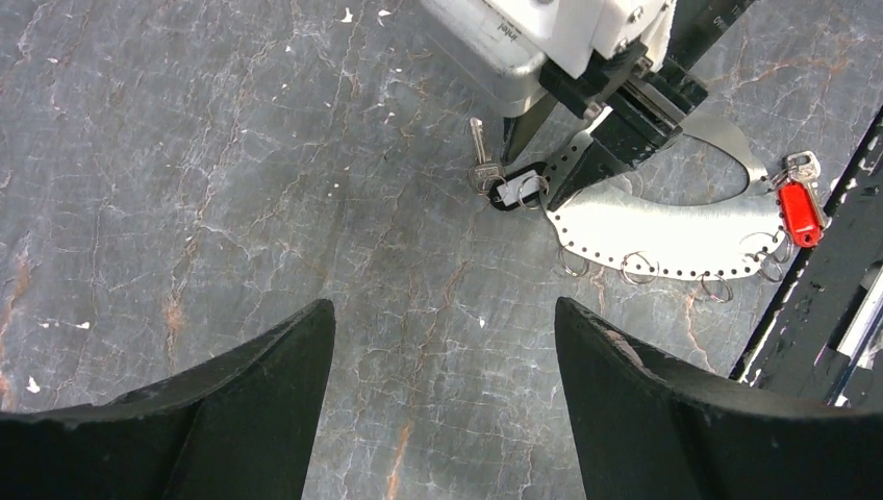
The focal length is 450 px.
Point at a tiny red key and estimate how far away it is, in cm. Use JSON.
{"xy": [799, 208], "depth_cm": 30.5}
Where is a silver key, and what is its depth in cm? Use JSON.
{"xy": [485, 171], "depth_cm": 30.0}
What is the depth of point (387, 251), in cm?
29.6
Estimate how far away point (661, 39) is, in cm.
15.8
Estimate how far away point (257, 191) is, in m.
0.296
